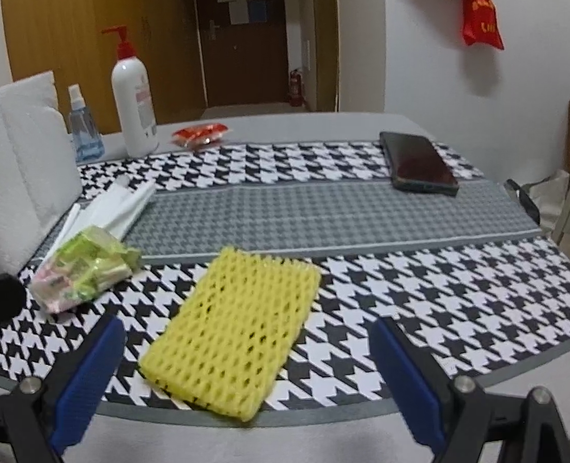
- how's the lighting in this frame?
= Even indoor light, reasonably bright
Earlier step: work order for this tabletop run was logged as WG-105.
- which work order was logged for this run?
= The work order logged was WG-105.
- Tell me the distance from the viewpoint to the houndstooth cloth at pixel (426, 286). Use cm.
= 20.7
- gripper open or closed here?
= Open, fingers wide apart
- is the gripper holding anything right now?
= No, there's nothing between the fingers.
- Length of the straight line joining the small blue spray bottle at pixel (82, 131) and the red packet at pixel (201, 134), in cm?
= 20.2
